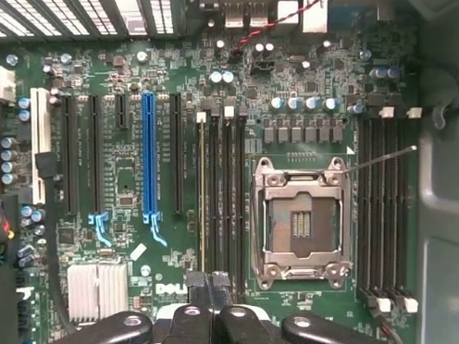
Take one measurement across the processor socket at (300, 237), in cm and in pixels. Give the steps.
Physical span ≈ 8.5 cm
Endpoints: (300, 170), (301, 278)
Span in pixels = √((301 - 300)² + (278 - 170)²) = 108 px
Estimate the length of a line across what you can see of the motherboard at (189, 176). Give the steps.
Physical span ≈ 32.3 cm
Endpoints: (3, 175), (416, 178)
Span in pixels = √((416 - 3)² + (178 - 175)²) = 413 px
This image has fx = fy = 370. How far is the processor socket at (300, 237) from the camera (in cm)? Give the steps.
Depth = focal length × physical span / span in pixels = 370 × 8.5 / 108 = 29.1 cm
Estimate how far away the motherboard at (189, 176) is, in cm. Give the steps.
Depth = focal length × physical span / span in pixels = 370 × 32.3 / 413 = 28.9 cm
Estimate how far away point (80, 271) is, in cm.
28.2
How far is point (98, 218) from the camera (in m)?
0.272
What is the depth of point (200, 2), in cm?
25.4
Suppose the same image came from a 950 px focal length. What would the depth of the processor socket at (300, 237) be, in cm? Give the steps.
Depth = focal length × physical span / span in pixels = 950 × 8.5 / 108 = 74.8 cm
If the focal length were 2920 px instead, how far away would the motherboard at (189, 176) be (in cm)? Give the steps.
Depth = focal length × physical span / span in pixels = 2920 × 32.3 / 413 = 228.4 cm
